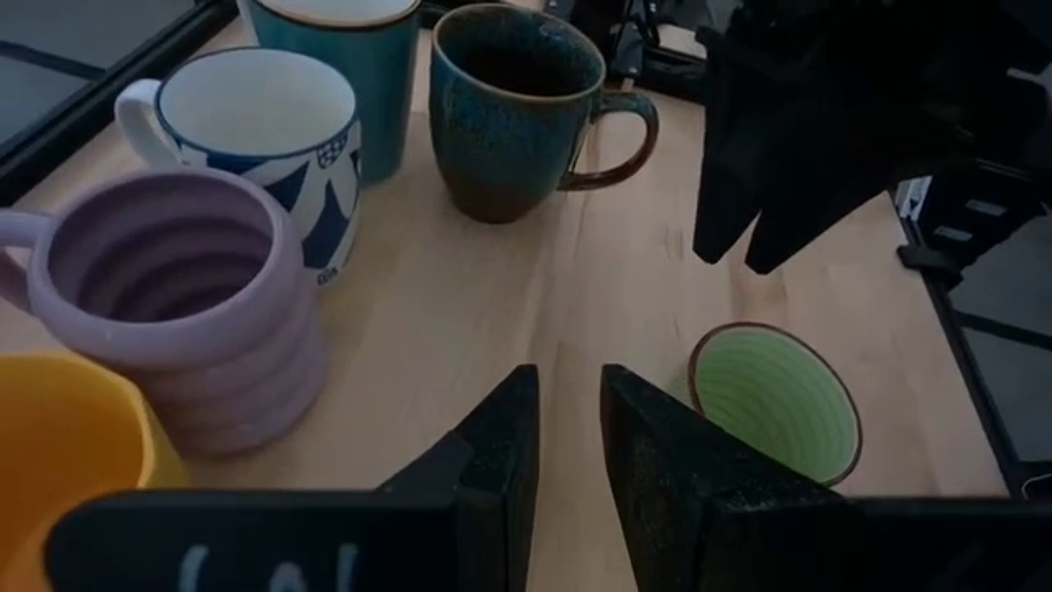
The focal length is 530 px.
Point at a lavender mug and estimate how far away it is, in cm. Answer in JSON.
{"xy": [166, 285], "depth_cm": 22.7}
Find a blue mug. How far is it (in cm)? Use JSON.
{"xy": [520, 97], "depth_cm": 27.5}
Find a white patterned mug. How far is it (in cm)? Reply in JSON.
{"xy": [253, 107], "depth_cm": 23.2}
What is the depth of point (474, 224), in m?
0.369
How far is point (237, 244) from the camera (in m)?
0.226
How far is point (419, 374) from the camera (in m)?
0.291
